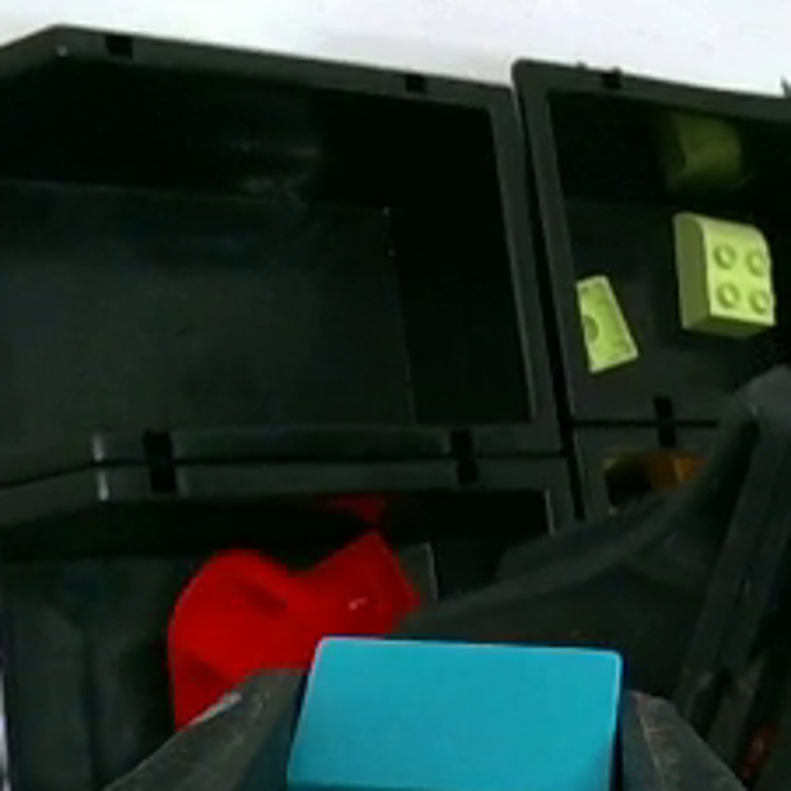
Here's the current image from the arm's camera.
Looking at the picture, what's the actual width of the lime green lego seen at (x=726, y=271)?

About 3.7 cm.

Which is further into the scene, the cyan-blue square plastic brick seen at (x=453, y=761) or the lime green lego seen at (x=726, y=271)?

The lime green lego.

